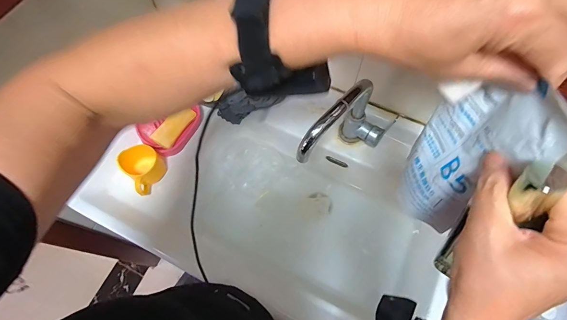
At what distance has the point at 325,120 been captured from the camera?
0.51 metres

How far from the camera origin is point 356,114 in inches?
26.14

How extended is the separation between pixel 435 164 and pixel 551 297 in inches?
5.28

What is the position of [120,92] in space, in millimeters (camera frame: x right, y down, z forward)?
(-110, -45, 219)

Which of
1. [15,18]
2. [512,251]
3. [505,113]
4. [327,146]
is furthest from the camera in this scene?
[327,146]

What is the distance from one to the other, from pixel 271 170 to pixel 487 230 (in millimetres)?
648

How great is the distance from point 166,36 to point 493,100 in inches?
9.62

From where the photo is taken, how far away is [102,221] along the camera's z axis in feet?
2.46

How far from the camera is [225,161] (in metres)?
0.82

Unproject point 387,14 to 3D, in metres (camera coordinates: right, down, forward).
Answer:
(0.059, -0.082, 0.185)

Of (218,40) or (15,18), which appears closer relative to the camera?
(218,40)

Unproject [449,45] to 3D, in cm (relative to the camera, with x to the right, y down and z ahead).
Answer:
(9.1, -6.3, 17.8)

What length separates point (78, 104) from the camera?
0.731 ft

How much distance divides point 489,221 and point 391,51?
12.8cm

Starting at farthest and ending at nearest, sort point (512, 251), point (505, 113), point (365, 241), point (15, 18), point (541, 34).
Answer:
point (365, 241) → point (15, 18) → point (505, 113) → point (512, 251) → point (541, 34)

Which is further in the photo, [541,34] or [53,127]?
[53,127]

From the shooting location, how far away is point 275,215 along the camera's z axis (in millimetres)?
835

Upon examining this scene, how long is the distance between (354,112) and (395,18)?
489mm

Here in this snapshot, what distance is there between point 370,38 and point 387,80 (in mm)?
511

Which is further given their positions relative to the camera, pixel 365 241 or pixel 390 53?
pixel 365 241

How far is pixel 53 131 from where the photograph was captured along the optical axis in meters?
0.21

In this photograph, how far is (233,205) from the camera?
2.690 ft

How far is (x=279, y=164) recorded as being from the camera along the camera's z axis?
841mm
